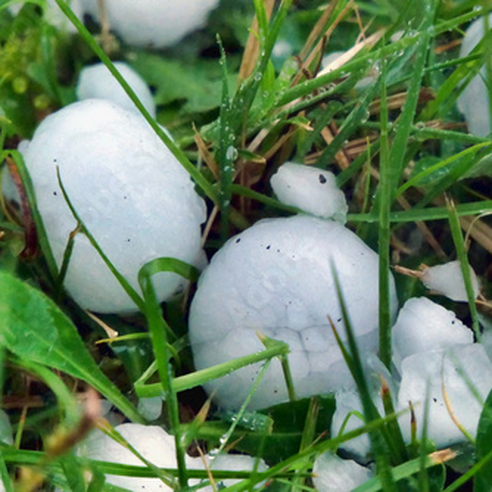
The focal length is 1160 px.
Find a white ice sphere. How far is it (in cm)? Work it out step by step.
Pixel: (112, 201)
Endpoints: (69, 105), (161, 299)
Apparent span = √((161 - 69)² + (299 - 105)²) = 215 px
Actual span ≈ 4.5 cm
Depth = focal length · actual span / apparent span = 1160 · 4.5 / 215 = 24.3 cm
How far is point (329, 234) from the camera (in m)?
0.243
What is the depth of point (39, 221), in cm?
24.4
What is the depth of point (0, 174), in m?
0.257
